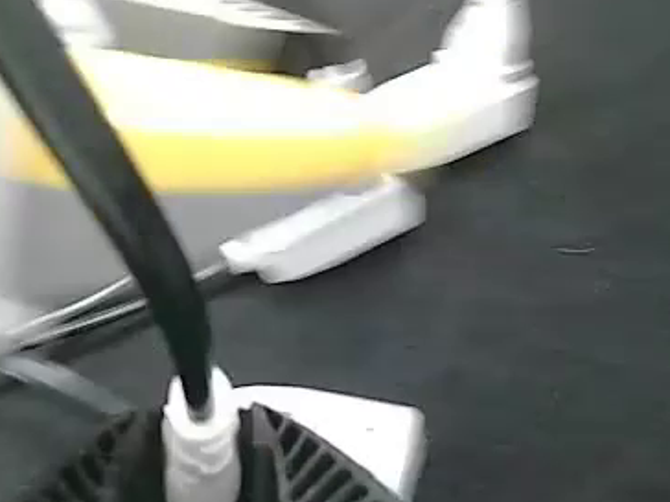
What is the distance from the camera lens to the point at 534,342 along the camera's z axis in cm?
22.4

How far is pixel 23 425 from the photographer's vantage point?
22.9 cm

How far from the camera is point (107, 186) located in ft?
0.256

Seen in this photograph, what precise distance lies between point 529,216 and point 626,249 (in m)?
0.029

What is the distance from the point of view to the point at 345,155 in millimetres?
167

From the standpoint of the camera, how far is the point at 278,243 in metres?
0.248

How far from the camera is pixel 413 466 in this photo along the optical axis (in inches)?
7.96

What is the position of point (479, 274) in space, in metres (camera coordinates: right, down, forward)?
(0.041, 0.007, 0.240)

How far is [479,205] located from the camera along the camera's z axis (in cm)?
25.9

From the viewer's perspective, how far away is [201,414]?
113 millimetres

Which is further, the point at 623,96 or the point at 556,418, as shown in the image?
the point at 623,96

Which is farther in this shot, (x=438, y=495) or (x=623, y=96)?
(x=623, y=96)

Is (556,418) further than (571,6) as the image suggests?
No

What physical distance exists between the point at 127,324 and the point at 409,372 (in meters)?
0.089

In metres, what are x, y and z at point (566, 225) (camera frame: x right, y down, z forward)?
(0.068, -0.007, 0.250)

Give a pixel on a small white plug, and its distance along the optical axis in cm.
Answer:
[197,501], 11.9 cm

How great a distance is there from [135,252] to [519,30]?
267mm

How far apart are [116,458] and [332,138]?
7.9 centimetres
